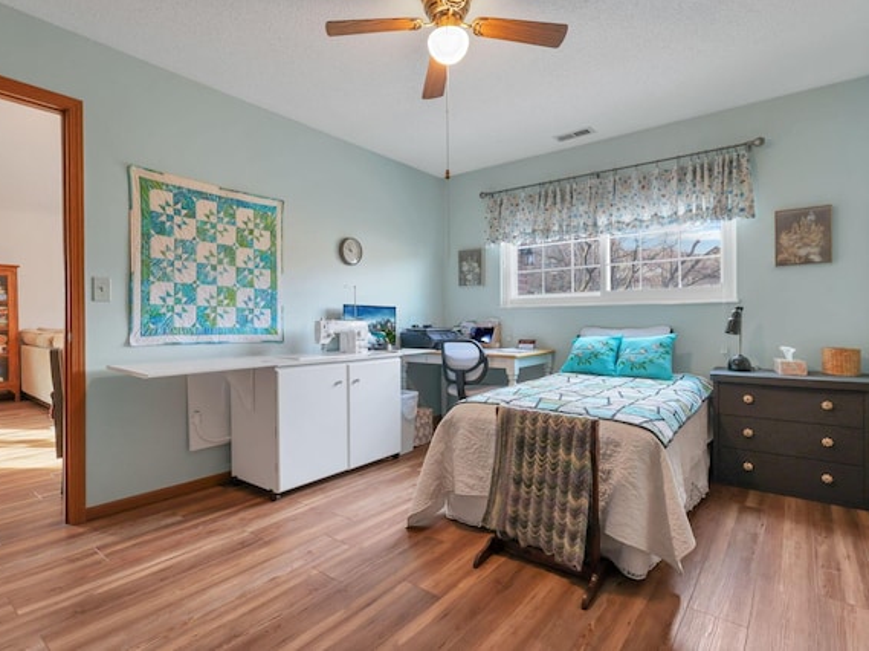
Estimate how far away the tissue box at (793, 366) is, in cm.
279.5
